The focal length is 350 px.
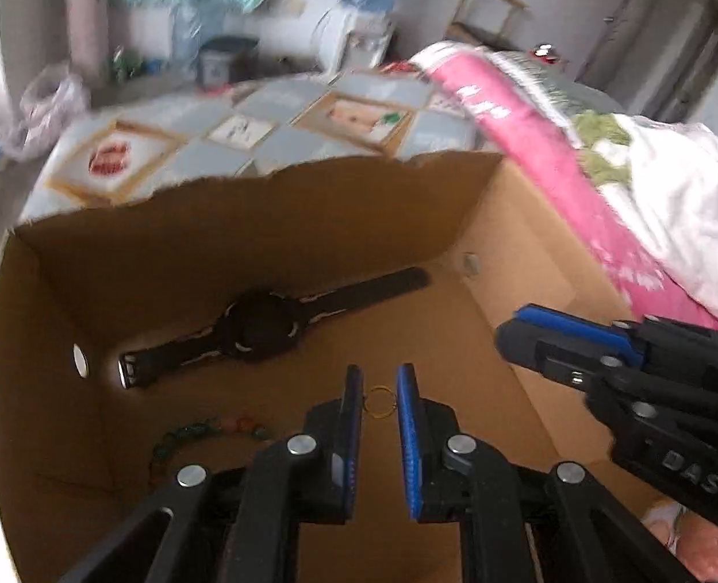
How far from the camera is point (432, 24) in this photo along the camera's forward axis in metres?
1.530

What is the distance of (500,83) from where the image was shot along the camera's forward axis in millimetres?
529

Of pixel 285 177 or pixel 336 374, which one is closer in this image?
pixel 285 177

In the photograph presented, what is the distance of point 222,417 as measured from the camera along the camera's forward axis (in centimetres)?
18.4

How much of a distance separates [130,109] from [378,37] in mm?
1505

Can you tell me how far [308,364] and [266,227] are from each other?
90mm

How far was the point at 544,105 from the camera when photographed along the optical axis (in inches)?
21.21

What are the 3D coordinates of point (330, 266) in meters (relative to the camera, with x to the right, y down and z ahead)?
(-0.018, -0.017, 0.231)

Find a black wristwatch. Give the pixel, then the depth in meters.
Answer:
[259, 329], 0.207 meters

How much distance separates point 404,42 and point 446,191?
6.357 feet

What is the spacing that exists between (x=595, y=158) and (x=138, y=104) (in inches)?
25.43

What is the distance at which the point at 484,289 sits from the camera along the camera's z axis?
26.2 cm

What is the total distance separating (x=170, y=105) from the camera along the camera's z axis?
0.352 metres

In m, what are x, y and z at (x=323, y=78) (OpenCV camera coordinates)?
(-0.056, -0.324, 0.468)

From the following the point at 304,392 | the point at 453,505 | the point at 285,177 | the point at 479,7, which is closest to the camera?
the point at 453,505

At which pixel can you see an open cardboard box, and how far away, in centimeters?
[259,182], 15.4 centimeters

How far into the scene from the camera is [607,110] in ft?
1.844

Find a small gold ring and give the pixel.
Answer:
(381, 402)

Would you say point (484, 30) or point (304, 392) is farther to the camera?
point (484, 30)

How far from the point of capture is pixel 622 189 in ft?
1.287
